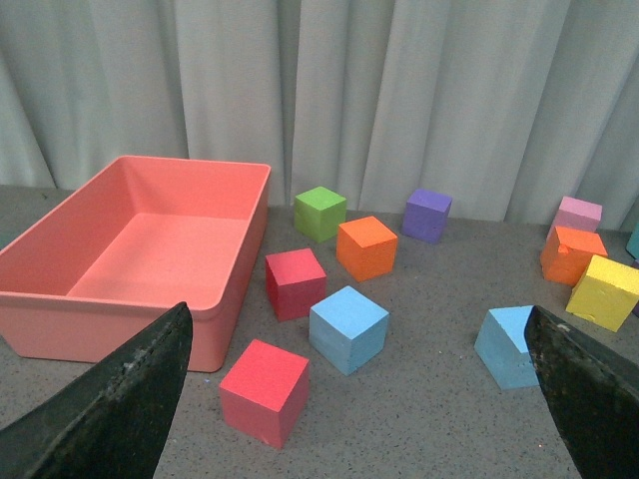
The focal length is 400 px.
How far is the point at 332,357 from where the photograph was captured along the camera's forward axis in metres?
0.431

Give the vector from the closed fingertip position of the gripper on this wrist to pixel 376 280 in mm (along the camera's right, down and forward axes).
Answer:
(72, 32, 465)

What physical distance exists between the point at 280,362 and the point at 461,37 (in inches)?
20.18

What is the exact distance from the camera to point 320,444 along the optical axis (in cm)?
36.3

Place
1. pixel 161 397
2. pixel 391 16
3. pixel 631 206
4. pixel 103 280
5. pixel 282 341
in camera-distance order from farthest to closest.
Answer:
pixel 631 206, pixel 391 16, pixel 103 280, pixel 282 341, pixel 161 397

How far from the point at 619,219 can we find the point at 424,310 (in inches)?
17.75

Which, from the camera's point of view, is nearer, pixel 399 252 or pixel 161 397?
pixel 161 397

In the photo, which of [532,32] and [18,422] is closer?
[18,422]

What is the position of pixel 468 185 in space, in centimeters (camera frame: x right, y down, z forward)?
(25.7, -10.3, 68.1)

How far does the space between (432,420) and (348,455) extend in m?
0.093

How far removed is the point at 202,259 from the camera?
0.575 metres

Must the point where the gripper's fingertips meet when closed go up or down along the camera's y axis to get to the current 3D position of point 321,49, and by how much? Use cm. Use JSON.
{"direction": "up", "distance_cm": 30.2}

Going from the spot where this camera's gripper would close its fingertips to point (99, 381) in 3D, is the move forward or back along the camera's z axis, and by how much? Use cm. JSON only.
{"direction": "back", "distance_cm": 3.2}

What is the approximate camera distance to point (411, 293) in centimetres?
54.5

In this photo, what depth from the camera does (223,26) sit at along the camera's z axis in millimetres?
578

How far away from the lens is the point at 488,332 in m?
0.432

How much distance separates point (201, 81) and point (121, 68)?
12.1 cm

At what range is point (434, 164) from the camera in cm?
67.5

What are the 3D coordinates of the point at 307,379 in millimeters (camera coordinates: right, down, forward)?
(-11, 126, 374)

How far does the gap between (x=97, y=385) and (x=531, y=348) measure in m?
0.094

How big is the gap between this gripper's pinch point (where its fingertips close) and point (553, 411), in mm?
48

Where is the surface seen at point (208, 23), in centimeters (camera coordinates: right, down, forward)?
(-16.2, -32.5, 57.9)

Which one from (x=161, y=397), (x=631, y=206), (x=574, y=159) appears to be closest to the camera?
(x=161, y=397)

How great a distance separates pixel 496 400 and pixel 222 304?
0.297 m

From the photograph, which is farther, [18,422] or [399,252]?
[399,252]

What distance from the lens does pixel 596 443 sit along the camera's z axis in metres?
0.077

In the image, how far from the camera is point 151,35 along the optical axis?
1.961ft
